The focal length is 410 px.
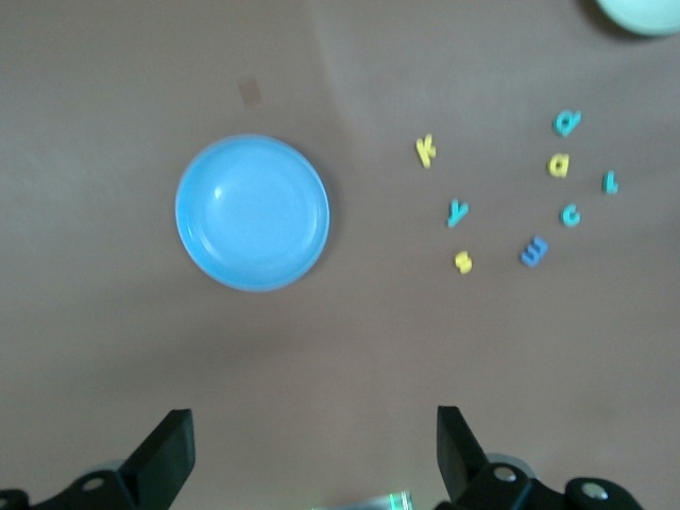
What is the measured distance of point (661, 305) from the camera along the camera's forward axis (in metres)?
0.605

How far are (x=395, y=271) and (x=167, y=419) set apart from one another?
462mm

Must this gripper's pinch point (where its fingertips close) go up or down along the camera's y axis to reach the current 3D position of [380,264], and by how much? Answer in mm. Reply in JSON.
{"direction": "up", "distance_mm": 56}

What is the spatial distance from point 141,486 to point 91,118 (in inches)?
21.46

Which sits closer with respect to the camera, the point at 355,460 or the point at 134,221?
the point at 134,221

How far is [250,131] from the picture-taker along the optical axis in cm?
53.3

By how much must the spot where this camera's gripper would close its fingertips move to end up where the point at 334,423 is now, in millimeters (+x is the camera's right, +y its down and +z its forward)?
(-4, 188, 462)

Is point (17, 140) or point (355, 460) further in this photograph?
point (355, 460)

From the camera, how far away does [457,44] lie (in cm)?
52.0

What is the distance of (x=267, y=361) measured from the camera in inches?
23.67

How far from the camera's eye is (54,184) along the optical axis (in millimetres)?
538

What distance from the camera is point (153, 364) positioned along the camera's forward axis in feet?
1.955

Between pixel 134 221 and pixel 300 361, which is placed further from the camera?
pixel 300 361

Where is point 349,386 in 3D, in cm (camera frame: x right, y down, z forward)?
(0.8, 18.9, 61.4)

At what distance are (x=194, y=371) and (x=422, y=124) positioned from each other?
1.548 ft

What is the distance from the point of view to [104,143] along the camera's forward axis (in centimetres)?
52.9

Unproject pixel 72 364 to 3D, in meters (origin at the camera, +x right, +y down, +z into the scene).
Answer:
(-0.392, 0.153, 0.592)

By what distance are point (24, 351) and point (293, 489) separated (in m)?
0.449

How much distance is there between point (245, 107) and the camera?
52.6cm

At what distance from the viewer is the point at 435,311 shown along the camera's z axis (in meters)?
0.595

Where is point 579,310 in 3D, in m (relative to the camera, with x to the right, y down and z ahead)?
(0.348, 0.075, 0.602)

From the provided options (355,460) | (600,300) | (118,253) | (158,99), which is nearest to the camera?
(158,99)

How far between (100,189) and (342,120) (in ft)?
1.091

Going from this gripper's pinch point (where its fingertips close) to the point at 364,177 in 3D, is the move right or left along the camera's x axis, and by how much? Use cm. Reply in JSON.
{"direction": "right", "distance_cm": 3.9}

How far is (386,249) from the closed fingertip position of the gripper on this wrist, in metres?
0.421

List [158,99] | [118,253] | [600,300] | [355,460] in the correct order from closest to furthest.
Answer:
[158,99] → [118,253] → [600,300] → [355,460]

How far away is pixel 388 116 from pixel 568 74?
0.242 meters
